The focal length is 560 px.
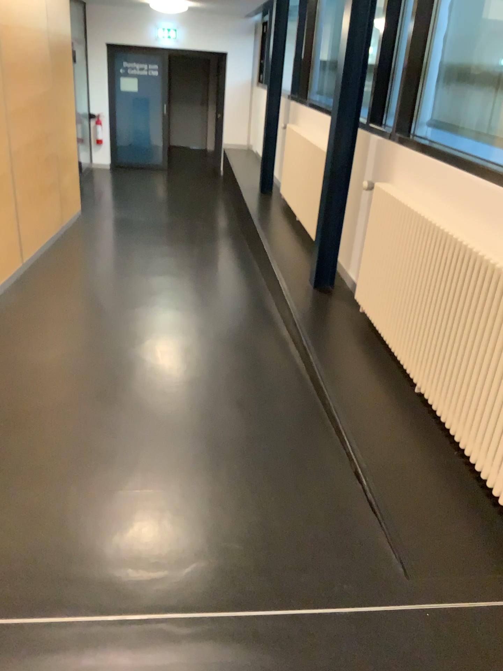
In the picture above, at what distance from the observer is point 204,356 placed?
3312mm

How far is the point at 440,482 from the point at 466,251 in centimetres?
92

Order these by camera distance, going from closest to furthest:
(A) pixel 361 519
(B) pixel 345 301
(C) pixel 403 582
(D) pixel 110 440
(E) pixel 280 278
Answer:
(C) pixel 403 582
(A) pixel 361 519
(D) pixel 110 440
(B) pixel 345 301
(E) pixel 280 278

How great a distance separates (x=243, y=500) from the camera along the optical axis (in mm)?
2100

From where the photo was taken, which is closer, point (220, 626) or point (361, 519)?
point (220, 626)

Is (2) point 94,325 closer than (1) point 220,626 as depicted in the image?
No

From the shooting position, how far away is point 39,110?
4.92 meters

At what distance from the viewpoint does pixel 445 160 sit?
2.73 metres

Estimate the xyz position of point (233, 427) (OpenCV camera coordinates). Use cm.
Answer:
(-8, 46, 260)

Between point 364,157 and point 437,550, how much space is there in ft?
9.13

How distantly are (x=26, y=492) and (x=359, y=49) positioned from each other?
10.3ft

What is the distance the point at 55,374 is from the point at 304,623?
1.90m

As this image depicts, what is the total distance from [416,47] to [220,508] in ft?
10.00

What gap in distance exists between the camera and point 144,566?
69.3 inches

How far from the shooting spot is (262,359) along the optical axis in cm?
333

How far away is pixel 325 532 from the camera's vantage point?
6.42 ft

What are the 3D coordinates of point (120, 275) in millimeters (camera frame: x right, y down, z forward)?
(-1101, -448, 4754)

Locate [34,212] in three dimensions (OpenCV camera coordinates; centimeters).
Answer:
(-186, -99, 482)

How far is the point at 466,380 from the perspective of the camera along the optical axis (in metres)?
2.22

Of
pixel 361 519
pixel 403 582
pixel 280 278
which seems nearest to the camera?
pixel 403 582

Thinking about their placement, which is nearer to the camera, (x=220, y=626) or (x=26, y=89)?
(x=220, y=626)

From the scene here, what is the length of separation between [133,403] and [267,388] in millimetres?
708

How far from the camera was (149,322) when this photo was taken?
3775 millimetres
